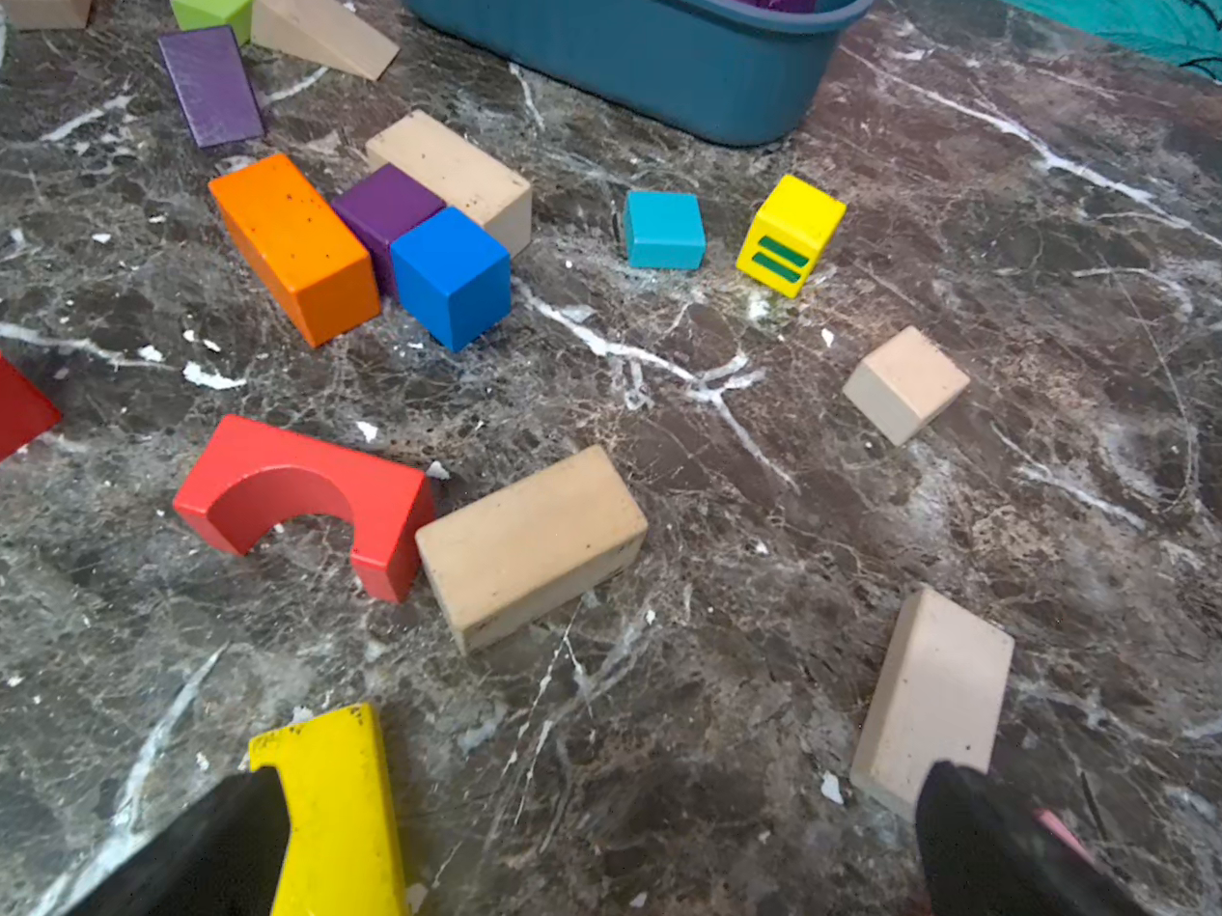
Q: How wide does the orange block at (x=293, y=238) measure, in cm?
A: roughly 3.3cm
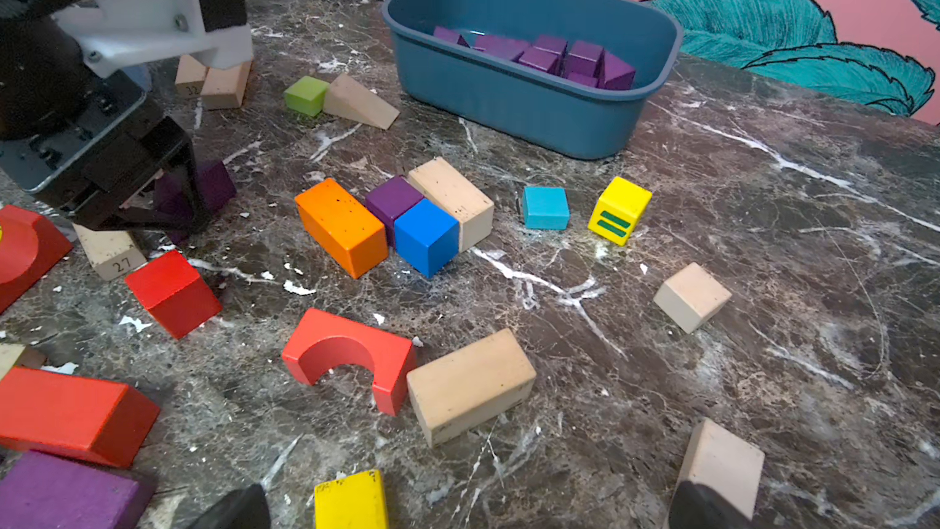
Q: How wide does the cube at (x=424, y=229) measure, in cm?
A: roughly 4.2cm
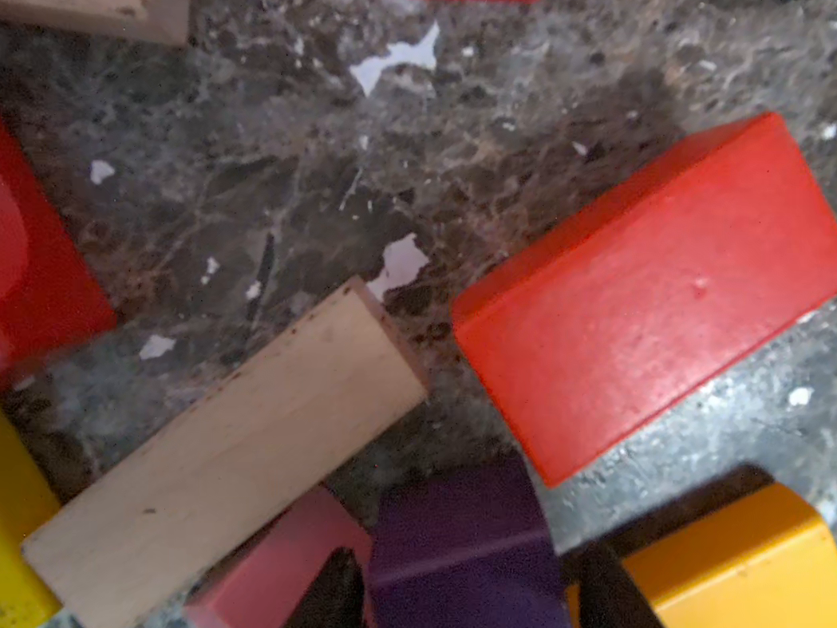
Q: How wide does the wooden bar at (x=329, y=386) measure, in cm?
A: roughly 2.4cm
